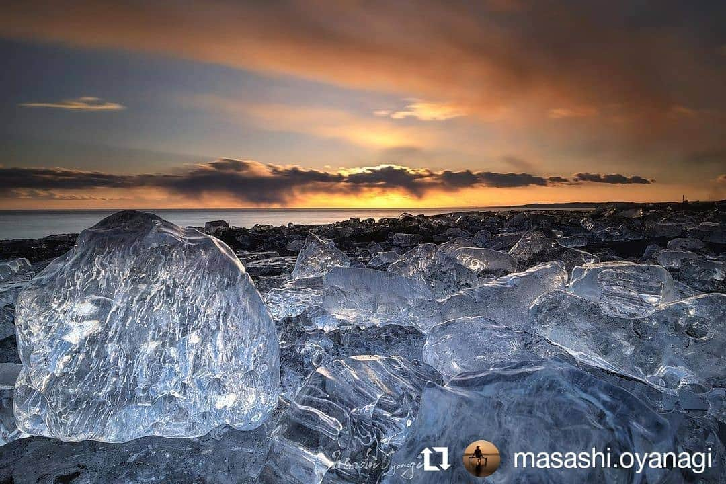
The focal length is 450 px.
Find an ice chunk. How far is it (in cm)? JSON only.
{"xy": [143, 337], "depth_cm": 68.3}
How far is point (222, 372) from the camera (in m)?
0.690
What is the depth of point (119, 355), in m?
0.676
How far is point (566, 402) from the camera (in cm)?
53.5
